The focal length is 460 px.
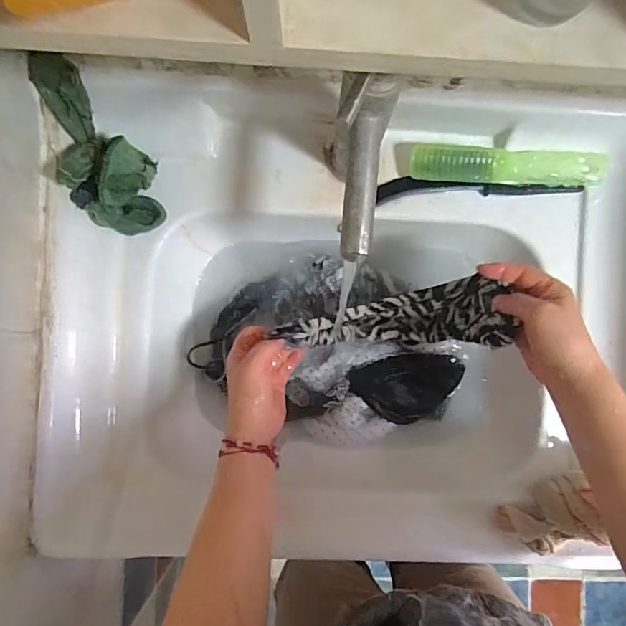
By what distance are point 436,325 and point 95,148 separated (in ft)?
1.270

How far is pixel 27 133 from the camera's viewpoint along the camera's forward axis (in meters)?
0.450

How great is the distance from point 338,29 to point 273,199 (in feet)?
0.893

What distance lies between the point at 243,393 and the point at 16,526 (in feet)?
0.774

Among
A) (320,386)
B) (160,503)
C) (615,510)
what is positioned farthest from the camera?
(320,386)

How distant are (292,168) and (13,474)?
39.3 cm

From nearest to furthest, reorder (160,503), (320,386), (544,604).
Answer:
1. (160,503)
2. (320,386)
3. (544,604)

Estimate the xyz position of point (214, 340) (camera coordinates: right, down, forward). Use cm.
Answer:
(-11.8, 3.5, 56.3)

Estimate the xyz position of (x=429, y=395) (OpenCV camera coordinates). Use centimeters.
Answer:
(14.6, 10.4, 56.6)

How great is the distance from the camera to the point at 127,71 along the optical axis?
0.452 m

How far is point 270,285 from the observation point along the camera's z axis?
0.574 meters

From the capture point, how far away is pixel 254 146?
49.5 centimetres

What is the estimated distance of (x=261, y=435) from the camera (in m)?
0.429

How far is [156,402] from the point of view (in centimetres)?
51.2

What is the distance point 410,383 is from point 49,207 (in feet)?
1.425

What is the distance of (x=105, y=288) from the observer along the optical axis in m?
0.486

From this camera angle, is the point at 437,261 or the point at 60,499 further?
the point at 437,261

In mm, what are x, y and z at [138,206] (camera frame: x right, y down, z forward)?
(-176, -105, 485)

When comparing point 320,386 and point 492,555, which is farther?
point 320,386

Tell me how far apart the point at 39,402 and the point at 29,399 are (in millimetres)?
13

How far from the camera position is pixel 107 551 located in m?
0.446

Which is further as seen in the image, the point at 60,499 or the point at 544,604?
the point at 544,604

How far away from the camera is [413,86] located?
17.79 inches
